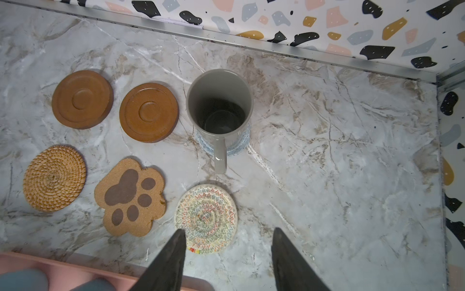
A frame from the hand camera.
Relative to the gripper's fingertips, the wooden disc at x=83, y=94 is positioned 11.1 in to the left, 1.1 in up and 10.1 in forward.
